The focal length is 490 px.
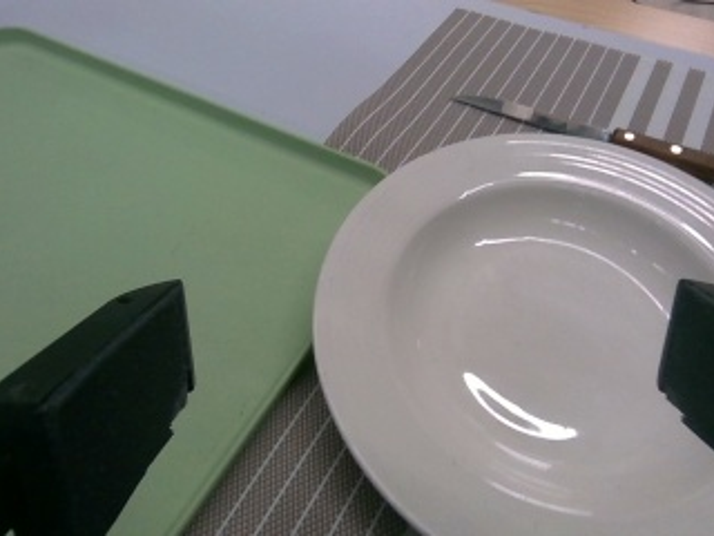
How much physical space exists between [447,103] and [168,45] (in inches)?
8.89

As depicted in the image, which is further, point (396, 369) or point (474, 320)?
point (474, 320)

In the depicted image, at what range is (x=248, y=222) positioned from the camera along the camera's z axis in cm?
27.7

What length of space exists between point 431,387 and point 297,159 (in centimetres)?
16.7

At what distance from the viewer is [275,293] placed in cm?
24.9

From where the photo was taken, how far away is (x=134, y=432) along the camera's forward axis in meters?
0.074

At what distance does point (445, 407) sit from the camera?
7.94 inches

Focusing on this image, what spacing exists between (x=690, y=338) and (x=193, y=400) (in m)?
0.195

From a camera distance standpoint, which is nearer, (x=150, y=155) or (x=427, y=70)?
(x=150, y=155)

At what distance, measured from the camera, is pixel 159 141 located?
12.56 inches

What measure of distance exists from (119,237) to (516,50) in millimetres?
309

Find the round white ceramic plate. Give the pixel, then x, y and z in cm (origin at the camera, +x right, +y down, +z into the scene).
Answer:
(563, 336), at (9.6, 3.2, 22.0)

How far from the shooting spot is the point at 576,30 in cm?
37.6

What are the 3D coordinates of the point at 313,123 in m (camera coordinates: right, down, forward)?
(-0.029, -0.096, 0.326)

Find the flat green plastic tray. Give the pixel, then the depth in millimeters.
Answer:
(74,190), 298 millimeters

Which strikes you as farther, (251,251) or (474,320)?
(251,251)

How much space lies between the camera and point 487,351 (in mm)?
217

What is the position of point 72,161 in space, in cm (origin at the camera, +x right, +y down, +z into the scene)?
(-17.9, -6.7, 31.2)

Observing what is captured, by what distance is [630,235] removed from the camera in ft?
0.777
